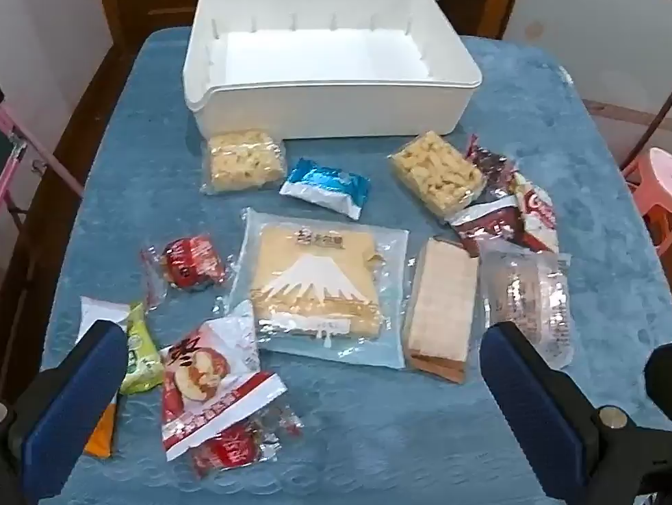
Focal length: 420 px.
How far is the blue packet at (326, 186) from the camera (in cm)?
41.0
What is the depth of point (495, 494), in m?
0.254
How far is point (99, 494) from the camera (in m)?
0.251
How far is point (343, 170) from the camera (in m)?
0.414
